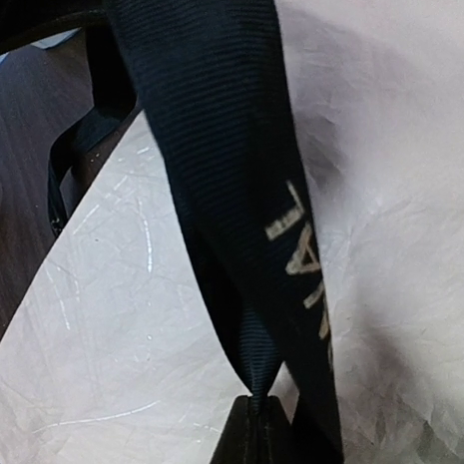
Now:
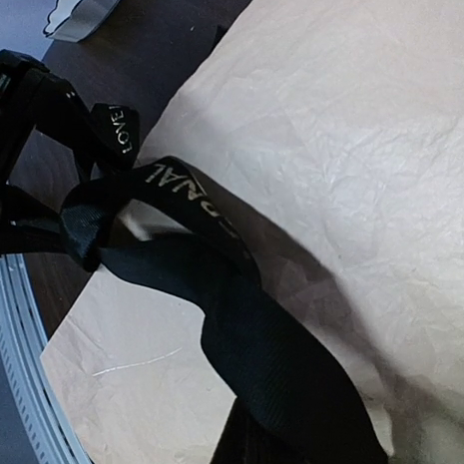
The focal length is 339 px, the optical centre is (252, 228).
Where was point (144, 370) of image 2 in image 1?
[120, 414]
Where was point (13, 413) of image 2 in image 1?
out of view
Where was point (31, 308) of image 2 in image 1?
out of view
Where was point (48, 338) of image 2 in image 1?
out of view
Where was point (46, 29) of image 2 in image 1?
hidden
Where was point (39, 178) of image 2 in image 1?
out of view
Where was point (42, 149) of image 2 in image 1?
out of view
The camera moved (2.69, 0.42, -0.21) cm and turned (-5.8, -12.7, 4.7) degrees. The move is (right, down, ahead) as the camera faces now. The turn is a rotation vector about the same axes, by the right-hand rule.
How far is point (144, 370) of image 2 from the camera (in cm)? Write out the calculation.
Same point in image 1: (120, 414)
Lens distortion: too large to triangulate
Estimated depth ≈ 13.3 cm
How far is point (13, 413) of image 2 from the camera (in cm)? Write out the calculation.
Same point in image 1: out of view, so can't triangulate
Estimated depth ≈ 28.8 cm
